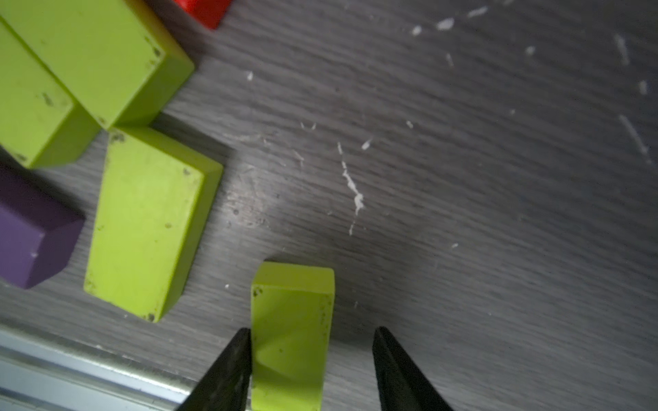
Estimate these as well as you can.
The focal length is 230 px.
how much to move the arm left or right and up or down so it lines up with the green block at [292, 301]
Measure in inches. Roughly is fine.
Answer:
left by 0, up by 1
